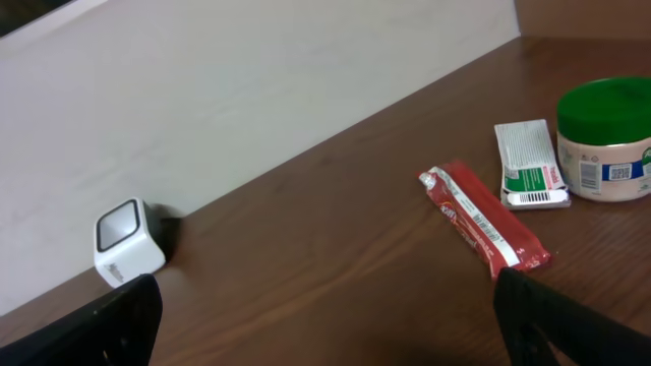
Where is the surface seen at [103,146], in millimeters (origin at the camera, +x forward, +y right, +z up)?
(542, -363, 58)

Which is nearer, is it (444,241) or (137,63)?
(444,241)

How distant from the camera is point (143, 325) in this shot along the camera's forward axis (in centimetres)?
8.4

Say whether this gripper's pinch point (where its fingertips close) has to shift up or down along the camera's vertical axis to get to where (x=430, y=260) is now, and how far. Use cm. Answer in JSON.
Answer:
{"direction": "down", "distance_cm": 3.8}

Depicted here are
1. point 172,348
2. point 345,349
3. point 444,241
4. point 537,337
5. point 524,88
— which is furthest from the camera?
point 524,88

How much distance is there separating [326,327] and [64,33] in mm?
541

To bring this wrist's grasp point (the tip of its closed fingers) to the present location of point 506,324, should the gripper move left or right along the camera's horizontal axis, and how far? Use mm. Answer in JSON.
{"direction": "right", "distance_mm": 51}

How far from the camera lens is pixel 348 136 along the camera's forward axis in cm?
60.0

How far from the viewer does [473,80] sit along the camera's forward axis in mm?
565

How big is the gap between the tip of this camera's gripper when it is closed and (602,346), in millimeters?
62

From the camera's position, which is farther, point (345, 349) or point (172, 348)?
point (172, 348)

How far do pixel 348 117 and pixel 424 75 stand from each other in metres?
0.17

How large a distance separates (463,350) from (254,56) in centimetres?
49.5

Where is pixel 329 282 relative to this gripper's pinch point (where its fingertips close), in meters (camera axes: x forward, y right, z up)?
(0.242, 0.007, -0.068)

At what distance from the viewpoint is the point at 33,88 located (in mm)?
489

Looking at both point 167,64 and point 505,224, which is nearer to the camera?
point 505,224

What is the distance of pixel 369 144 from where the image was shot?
54.3cm

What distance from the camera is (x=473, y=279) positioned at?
0.887 feet

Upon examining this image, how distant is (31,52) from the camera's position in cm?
47.2

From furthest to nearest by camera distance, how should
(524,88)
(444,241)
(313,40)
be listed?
(313,40) → (524,88) → (444,241)

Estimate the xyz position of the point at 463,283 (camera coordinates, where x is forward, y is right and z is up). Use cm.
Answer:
(27.2, 11.7, -8.4)

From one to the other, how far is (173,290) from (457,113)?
0.48 meters

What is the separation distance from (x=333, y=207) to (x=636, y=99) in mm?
310

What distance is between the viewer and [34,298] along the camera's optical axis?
2.043 feet

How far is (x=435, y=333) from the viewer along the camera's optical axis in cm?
24.8

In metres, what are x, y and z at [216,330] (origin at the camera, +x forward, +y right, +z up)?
(0.349, -0.113, -0.159)

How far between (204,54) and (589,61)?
0.57m
